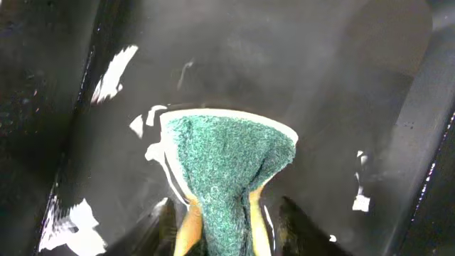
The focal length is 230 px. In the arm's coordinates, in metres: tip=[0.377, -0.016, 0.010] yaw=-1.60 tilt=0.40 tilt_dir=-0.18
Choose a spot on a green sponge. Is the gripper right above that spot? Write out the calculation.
Green sponge: at (227, 156)
Going straight down, the gripper lands at: (225, 210)
Error right in the picture ≈ 0.000 m
Error up in the picture ≈ 0.024 m
Picture right, in the arm's axes = (cos(yaw), sin(yaw)) = (cos(-1.60), sin(-1.60)) = (-0.029, -1.000)
Picture up, in the arm's axes = (-sin(yaw), cos(yaw)) = (1.000, -0.029)
Move = error right * picture right + error up * picture up = 0.000 * (-0.029, -1.000) + 0.024 * (1.000, -0.029) = (0.024, -0.001) m
Target = tip + move = (0.377, -0.016) + (0.024, -0.001) = (0.401, -0.017) m
Length of the move = sqrt(0.024^2 + (-0.001)^2) = 0.024 m
Lined up (within 0.02 m)? 0.024 >= 0.02, so no
